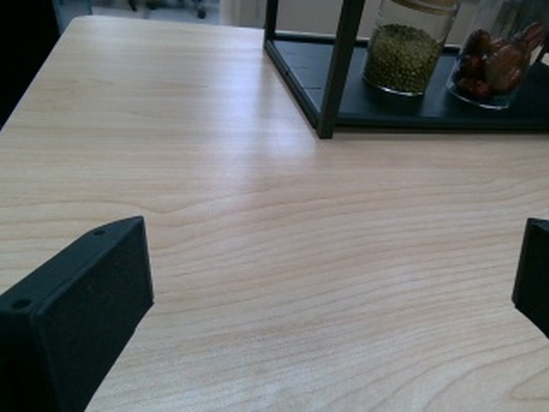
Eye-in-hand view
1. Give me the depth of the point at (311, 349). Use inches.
5.5
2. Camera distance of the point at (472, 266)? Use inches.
7.2
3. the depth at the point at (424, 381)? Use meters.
0.134
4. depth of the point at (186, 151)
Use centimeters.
23.5
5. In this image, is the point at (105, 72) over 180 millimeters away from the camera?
Yes.
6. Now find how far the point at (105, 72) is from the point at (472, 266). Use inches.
12.0
